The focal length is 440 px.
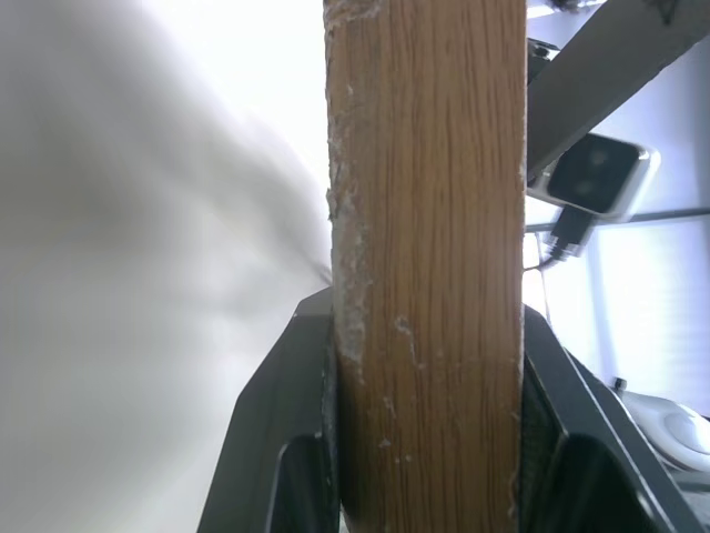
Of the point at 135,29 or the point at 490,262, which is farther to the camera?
the point at 135,29

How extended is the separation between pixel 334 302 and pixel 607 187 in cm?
21.1

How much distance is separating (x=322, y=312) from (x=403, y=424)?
2.3 centimetres

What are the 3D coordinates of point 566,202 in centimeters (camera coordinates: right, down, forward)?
(11.5, -3.6, 23.6)

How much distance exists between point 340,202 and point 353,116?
12 millimetres

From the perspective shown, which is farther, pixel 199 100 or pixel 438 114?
pixel 199 100

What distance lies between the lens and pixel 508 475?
0.202 feet

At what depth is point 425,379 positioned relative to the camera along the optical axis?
0.062 metres

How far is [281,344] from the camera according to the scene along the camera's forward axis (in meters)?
0.068

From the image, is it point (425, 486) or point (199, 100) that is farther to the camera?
point (199, 100)

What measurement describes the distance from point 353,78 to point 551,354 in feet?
0.164

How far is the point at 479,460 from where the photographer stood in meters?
0.062

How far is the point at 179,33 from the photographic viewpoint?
0.172 m

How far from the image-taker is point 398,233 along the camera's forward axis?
62 mm

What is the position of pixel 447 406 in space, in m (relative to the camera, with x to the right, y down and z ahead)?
(0.013, 0.020, 0.062)

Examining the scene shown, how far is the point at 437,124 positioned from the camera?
61 mm

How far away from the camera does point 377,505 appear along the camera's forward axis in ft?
0.213

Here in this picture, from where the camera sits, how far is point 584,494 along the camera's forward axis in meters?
0.055

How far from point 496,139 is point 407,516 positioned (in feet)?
0.183

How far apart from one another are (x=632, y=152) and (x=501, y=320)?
0.673 feet

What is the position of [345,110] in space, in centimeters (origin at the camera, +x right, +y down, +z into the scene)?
(-0.1, -2.3, 6.3)
